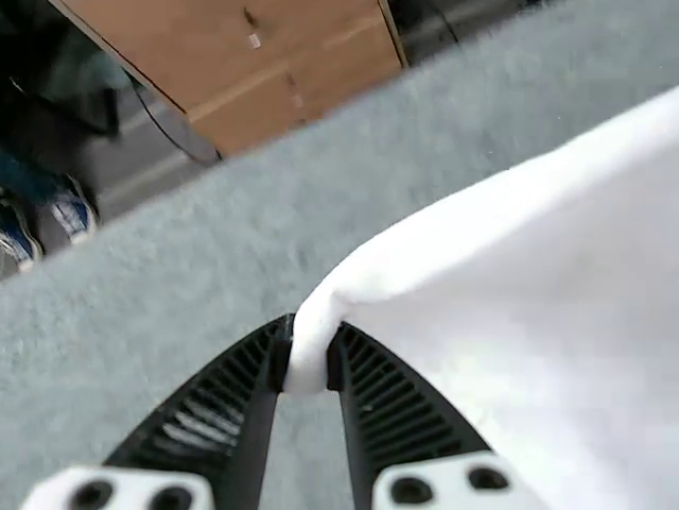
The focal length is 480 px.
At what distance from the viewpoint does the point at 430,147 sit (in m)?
0.261

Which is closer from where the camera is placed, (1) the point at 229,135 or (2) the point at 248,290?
(2) the point at 248,290

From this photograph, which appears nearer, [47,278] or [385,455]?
[385,455]

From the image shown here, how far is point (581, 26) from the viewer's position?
25.4 centimetres

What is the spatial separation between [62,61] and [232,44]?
104.7 cm

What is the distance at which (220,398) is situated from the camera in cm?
9.6

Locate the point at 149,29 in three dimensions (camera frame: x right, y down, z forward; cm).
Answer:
(-29.0, -36.0, 79.3)

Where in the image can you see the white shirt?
(529, 266)

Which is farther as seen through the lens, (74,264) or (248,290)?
(74,264)

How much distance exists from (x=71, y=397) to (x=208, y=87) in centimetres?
73.8

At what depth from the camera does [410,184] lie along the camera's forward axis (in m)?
0.257

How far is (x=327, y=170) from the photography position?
0.280 m

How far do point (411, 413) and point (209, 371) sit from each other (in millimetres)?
43

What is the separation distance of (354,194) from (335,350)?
158 mm

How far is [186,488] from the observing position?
71 mm

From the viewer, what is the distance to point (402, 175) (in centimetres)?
26.0

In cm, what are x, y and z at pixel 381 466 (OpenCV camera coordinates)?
(0.9, 3.6, 8.1)

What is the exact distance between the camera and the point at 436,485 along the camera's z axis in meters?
0.073
